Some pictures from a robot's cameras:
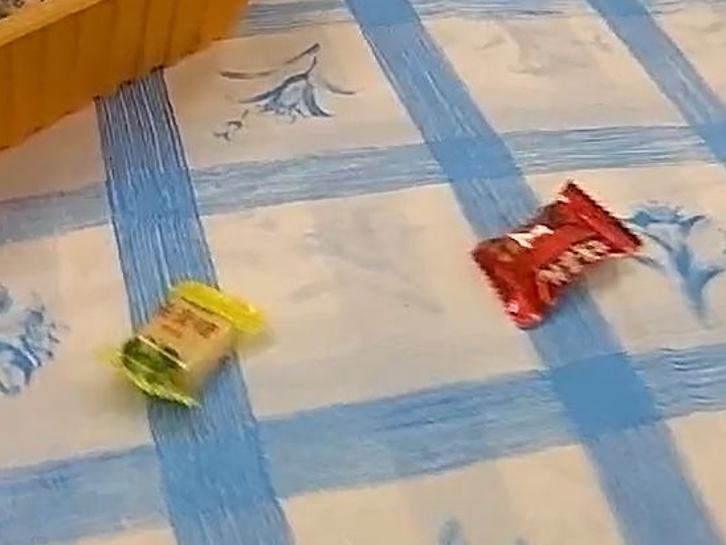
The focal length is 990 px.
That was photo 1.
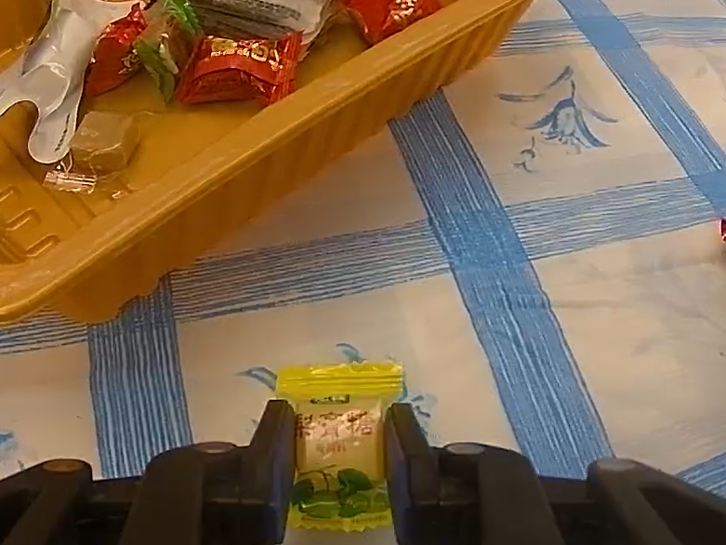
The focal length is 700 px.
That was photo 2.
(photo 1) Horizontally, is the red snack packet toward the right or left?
Right

